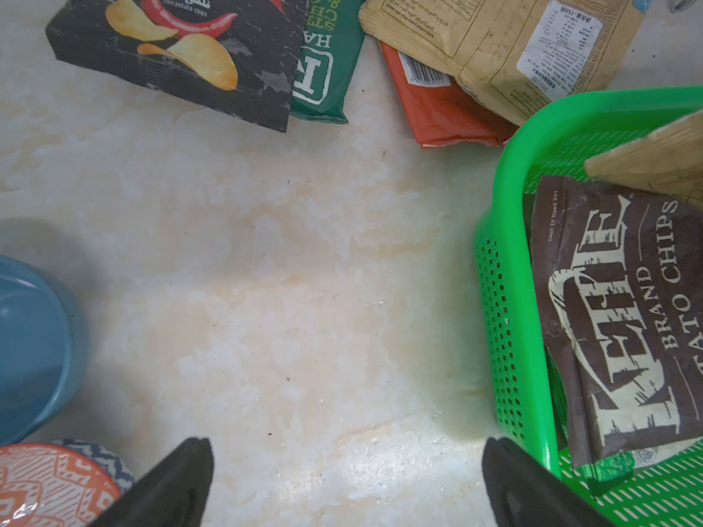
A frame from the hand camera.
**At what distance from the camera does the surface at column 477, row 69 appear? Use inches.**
I'd estimate 10 in.

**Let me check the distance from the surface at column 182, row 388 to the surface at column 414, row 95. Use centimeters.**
~28 cm

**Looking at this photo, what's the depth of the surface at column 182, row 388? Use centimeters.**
The surface at column 182, row 388 sits about 21 cm away.

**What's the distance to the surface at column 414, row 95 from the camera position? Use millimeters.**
Close to 249 mm.

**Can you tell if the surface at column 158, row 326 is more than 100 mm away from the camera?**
Yes

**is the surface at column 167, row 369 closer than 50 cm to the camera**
Yes

